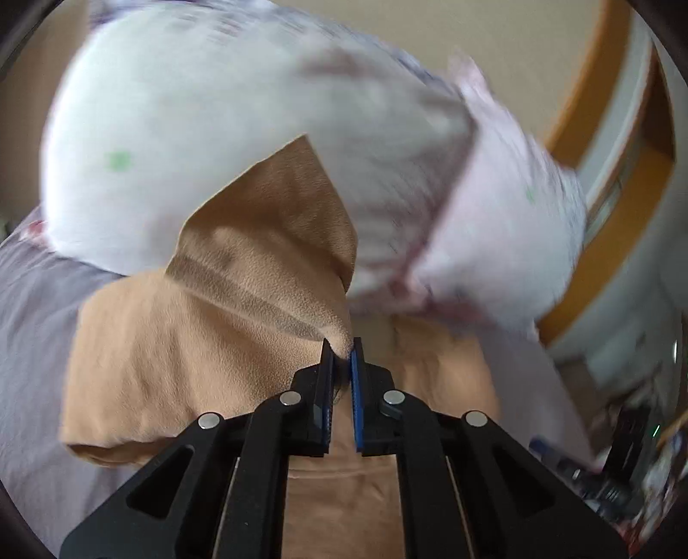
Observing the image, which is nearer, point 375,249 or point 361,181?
point 361,181

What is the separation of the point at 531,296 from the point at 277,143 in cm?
51.4

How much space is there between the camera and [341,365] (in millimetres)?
98

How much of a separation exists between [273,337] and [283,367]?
0.055 ft

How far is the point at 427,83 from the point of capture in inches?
9.37

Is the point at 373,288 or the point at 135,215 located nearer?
the point at 135,215

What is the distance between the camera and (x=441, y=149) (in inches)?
11.00

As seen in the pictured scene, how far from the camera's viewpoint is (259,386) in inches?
4.72

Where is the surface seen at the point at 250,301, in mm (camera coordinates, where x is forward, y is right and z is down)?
(105, -38, 9)

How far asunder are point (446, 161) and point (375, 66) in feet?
0.486

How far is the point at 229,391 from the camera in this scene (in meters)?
0.116

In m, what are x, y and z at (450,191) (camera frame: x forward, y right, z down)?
(0.339, 0.154, -0.126)

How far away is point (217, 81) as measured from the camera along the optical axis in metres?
0.171

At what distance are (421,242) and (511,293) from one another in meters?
0.220

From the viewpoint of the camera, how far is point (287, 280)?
0.102m

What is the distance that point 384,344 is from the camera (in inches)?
12.73

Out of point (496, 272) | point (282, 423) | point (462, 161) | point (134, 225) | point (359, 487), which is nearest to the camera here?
point (282, 423)

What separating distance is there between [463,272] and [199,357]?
1.251ft

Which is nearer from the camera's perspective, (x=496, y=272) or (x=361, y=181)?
(x=361, y=181)

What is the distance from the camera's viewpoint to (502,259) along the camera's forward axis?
0.370 meters

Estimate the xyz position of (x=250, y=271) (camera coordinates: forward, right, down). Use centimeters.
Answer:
(10.1, -3.6, -0.3)

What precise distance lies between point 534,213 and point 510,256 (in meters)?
0.087

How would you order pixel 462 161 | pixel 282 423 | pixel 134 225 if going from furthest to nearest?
pixel 462 161 > pixel 134 225 > pixel 282 423
